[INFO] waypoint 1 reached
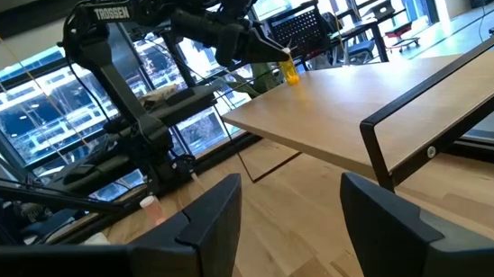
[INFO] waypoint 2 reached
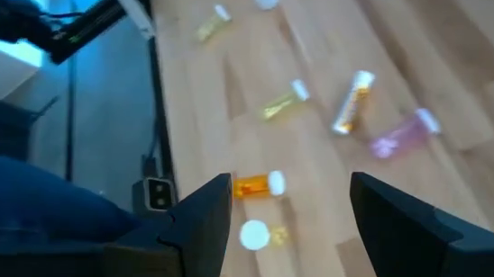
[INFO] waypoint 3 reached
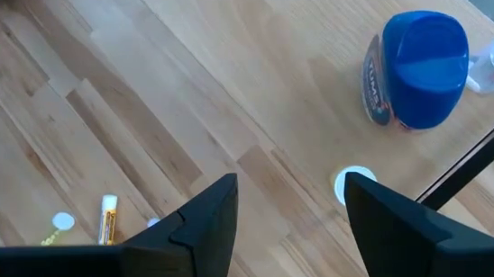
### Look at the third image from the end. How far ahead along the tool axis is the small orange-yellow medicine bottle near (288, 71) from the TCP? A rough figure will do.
0.43 m

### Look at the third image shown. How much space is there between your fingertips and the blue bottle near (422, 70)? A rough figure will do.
0.10 m

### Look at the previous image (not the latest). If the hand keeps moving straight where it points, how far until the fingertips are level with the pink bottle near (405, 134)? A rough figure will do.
0.18 m

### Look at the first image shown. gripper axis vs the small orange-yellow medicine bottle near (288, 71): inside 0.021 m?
no

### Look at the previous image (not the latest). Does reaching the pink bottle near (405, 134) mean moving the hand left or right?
right

